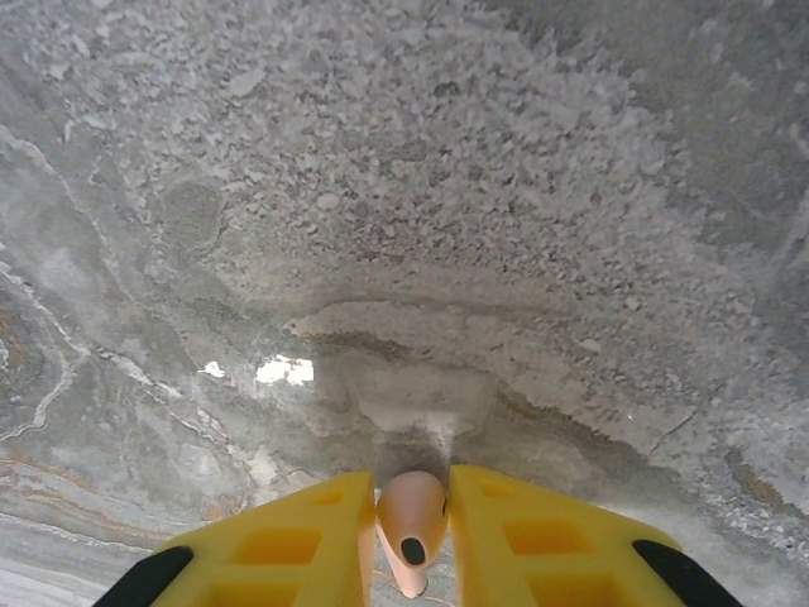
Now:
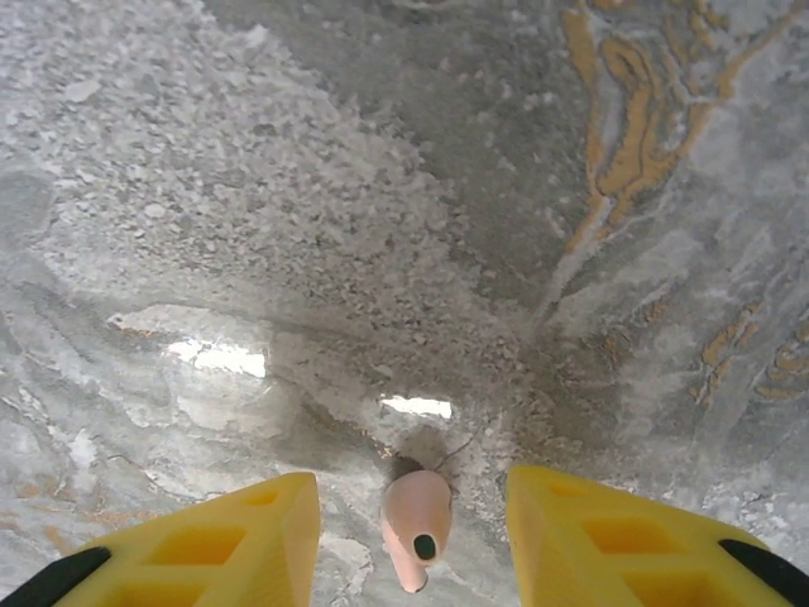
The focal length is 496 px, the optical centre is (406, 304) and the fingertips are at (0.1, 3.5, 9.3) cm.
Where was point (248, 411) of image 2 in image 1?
[436, 408]
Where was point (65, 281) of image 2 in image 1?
[237, 292]
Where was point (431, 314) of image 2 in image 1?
[646, 273]
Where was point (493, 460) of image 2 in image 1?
[721, 435]
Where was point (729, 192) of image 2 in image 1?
out of view
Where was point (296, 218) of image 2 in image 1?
[485, 185]
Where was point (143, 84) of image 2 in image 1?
[310, 62]
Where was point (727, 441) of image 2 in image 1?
out of view
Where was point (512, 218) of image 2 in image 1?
[746, 144]
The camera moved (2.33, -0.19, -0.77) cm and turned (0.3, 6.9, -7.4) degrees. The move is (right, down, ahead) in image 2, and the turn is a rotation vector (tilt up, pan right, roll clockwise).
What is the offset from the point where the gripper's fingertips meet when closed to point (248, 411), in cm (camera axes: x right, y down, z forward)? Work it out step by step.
In image 1: (436, 408)
Lens distortion: small
Without the rotation = (436, 408) rotated by (-0.3, -6.9, 7.4) degrees = (362, 410)
Parallax in x = 362 - 248 = 114 px
Pixels from centre = 362 - 406 = -44 px
Depth = (focal length * move right - pixels from centre * move ahead) / parallax = (496 * 2.33 - (-44) * (-0.77)) / 114 = (1155.68 - 33.88) / 114 = 1121.8 / 114 = 9.8 cm
Right of the camera = (x - centre x) * depth / focal length = (248 - 406) * 9.8 / 496 = -3.1 cm
Down from the camera = (y - centre y) * depth / focal length = (411 - 304) * 9.8 / 496 = 2.1 cm
From the fingertips = (right, down, depth) - fingertips = (-3.1, 2.1, 9.8) - (0.1, 3.5, 9.3) = (-3.2, -1.4, 0.5) cm
Is that point where the fingertips would close? maybe
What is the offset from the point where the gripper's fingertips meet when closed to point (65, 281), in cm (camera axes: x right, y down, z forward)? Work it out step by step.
In image 1: (237, 292)
Lens distortion: small
Without the rotation = (237, 292) rotated by (-0.3, -6.9, 7.4) degrees = (170, 267)
Parallax in x = 170 - 65 = 105 px
Pixels from centre = 170 - 406 = -236 px
Depth = (focal length * move right - pixels from centre * move ahead) / parallax = (496 * 2.33 - (-236) * (-0.77)) / 105 = (1155.68 - 181.72) / 105 = 973.96 / 105 = 9.3 cm
Right of the camera = (x - centre x) * depth / focal length = (65 - 406) * 9.3 / 496 = -6.4 cm
Down from the camera = (y - centre y) * depth / focal length = (281 - 304) * 9.3 / 496 = -0.4 cm
From the fingertips = (right, down, depth) - fingertips = (-6.4, -0.4, 9.3) - (0.1, 3.5, 9.3) = (-6.5, -3.9, 0.0) cm
Is that point where the fingertips would close? no
